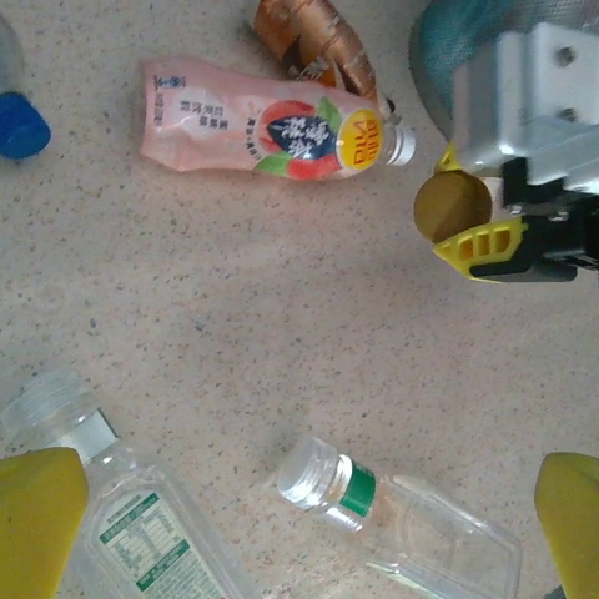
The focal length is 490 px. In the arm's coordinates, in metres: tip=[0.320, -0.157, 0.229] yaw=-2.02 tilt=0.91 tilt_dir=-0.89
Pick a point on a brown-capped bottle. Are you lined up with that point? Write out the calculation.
Brown-capped bottle: pixel (442, 206)
Spot straight below the gripper: (143, 464)
Offset right in the picture ~ 0.127 m
Offset up in the picture ~ 0.133 m
Picture right, in the arm's axes = (cos(yaw), sin(yaw)) = (cos(-2.02), sin(-2.02)) = (-0.434, -0.901)
Picture up, in the arm's axes = (-sin(yaw), cos(yaw)) = (0.901, -0.434)
Move = offset right * picture right + offset up * picture up = 0.127 * (-0.434, -0.901) + 0.133 * (0.901, -0.434) = (0.065, -0.172) m
New position = tip + move = (0.320, -0.157) + (0.065, -0.172) = (0.385, -0.329) m
Length of the move = sqrt(0.065**2 + (-0.172)**2) = 0.184 m
Lined up (within 0.02 m)? 0.184 >= 0.02, so no
